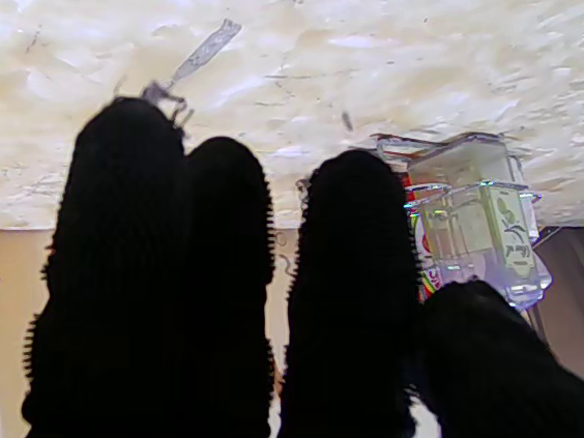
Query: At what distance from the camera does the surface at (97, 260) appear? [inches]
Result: Looks like 3 inches.
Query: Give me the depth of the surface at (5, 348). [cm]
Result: Somewhere near 36 centimeters.
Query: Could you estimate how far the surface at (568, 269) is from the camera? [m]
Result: Its depth is about 0.87 meters.
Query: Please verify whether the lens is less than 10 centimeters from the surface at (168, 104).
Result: No
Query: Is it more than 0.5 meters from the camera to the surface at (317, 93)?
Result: No
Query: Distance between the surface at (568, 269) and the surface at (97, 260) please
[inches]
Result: Straight line: 35 inches.
